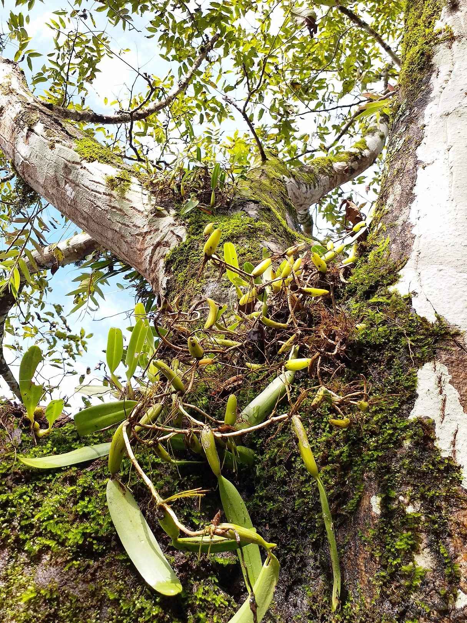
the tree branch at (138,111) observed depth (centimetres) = 144
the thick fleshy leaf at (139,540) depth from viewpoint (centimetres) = 47
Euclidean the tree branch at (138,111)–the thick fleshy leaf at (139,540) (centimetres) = 126
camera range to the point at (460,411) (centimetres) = 46
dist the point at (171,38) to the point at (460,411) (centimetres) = 138
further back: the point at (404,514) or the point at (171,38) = point at (171,38)
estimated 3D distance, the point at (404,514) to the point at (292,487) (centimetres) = 13
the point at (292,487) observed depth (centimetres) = 54
